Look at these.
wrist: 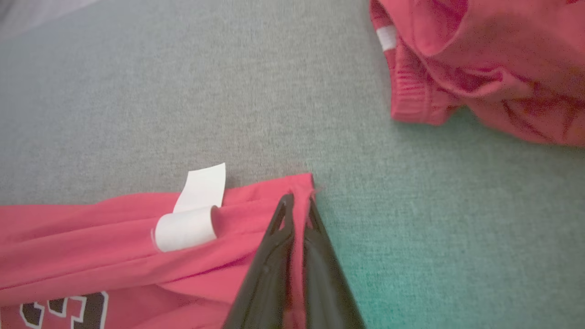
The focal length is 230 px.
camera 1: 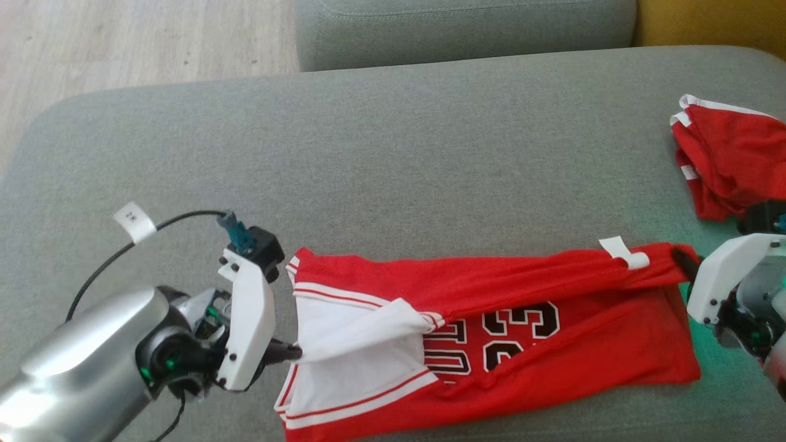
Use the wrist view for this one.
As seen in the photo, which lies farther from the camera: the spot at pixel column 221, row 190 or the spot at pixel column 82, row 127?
the spot at pixel column 82, row 127
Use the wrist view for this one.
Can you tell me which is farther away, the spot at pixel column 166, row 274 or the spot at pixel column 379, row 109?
the spot at pixel column 379, row 109
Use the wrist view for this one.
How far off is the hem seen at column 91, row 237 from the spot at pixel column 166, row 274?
0.056 m
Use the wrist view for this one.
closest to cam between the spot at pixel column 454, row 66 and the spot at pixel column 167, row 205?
the spot at pixel column 454, row 66
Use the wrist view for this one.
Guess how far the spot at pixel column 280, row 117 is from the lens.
0.150 m
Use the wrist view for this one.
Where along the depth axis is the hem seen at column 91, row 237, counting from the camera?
0.126 m
